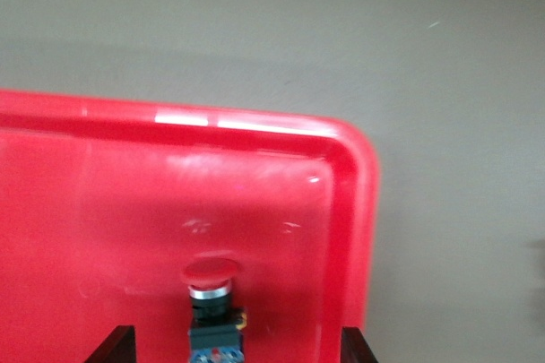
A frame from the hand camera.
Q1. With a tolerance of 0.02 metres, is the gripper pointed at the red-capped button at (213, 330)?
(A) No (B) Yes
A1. A

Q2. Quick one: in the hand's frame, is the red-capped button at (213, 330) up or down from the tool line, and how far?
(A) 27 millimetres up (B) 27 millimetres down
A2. B

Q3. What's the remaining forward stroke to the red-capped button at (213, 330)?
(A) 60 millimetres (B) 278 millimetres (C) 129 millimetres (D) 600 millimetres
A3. A

